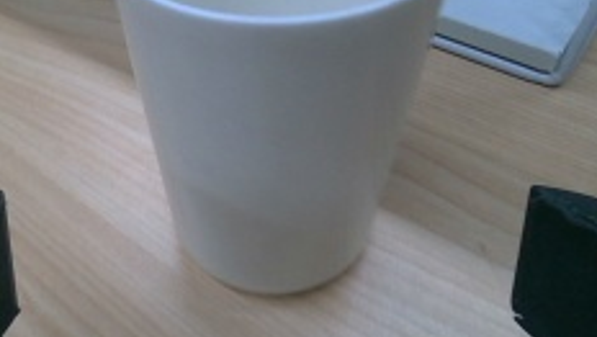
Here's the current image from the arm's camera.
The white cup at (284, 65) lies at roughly 0.101 m from the camera.
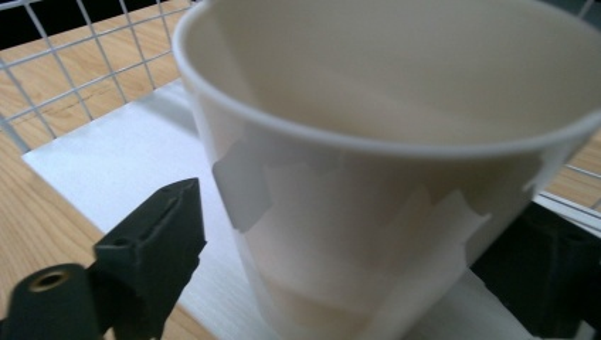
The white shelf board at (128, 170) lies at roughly 0.175 m from the camera.
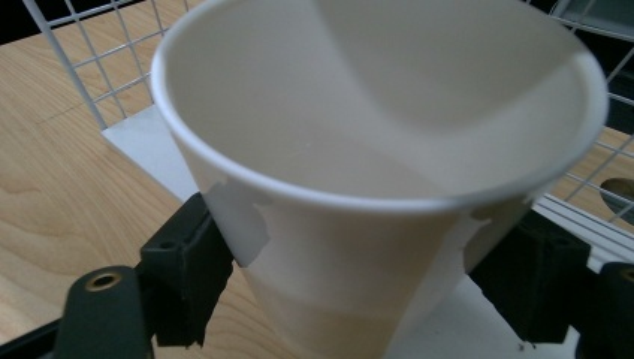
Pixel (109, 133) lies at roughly 0.232 m from the camera.
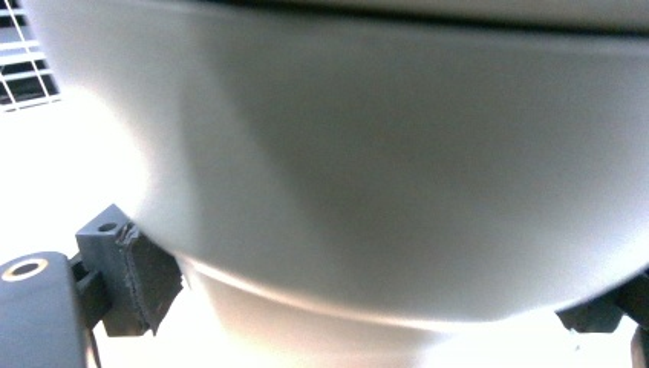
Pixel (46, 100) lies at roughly 0.413 m from the camera.
